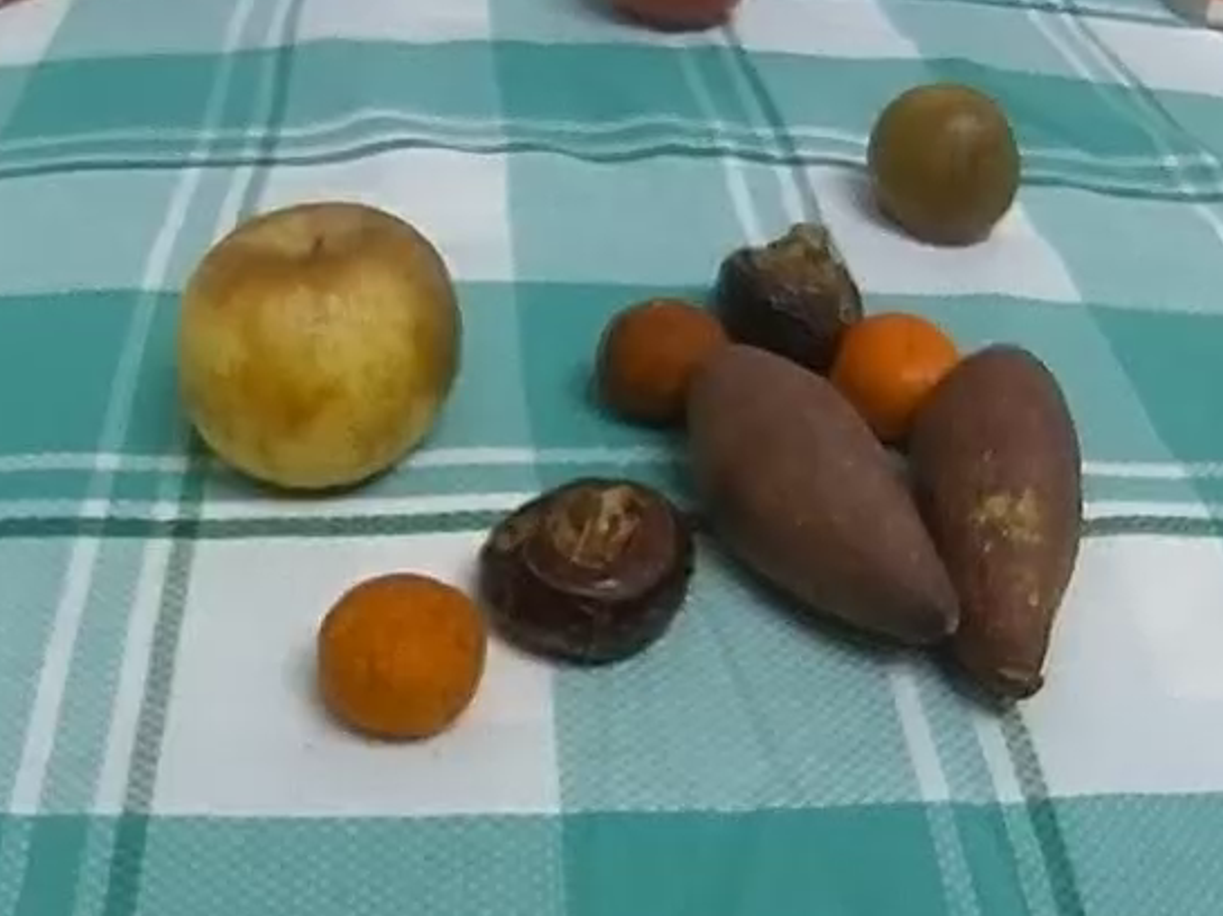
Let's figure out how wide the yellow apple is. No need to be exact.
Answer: 61 millimetres
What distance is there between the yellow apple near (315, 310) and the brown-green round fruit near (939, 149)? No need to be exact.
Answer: 209 millimetres
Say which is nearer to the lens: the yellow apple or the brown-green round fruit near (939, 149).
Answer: the yellow apple
